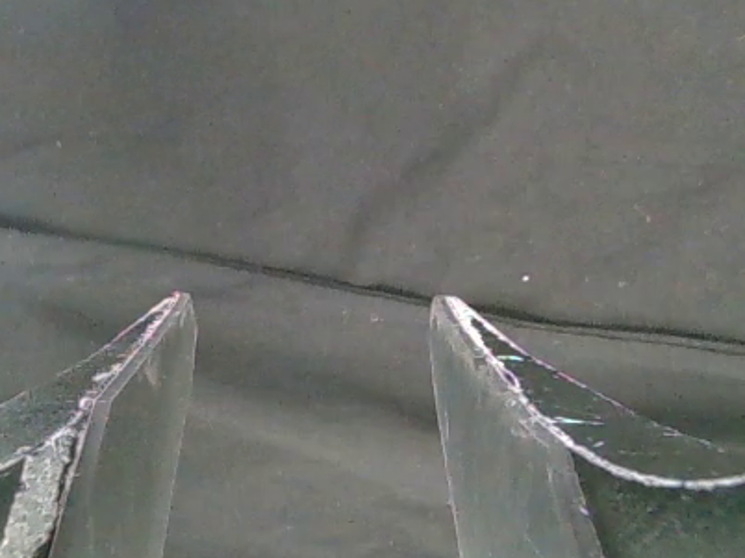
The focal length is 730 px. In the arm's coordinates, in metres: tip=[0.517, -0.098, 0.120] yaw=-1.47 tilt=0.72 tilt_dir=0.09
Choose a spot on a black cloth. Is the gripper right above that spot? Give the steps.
Black cloth: at (321, 54)
Going straight down, the gripper lands at: (307, 235)
Gap right in the image ≈ 0.005 m
Gap up in the image ≈ 0.060 m
Image right, in the arm's axes = (cos(yaw), sin(yaw)) = (cos(-1.47), sin(-1.47)) = (0.101, -0.995)
Image up, in the arm's axes = (-sin(yaw), cos(yaw)) = (0.995, 0.101)
Move = gap right × image right + gap up × image up = 0.005 × (0.101, -0.995) + 0.060 × (0.995, 0.101) = (0.060, 0.001) m
New position = tip + move = (0.517, -0.098) + (0.060, 0.001) = (0.577, -0.097) m
Length of the move = √(0.060² + 0.001²) = 0.060 m
Lined up (within 0.02 m)? 0.060 ≥ 0.02, so no
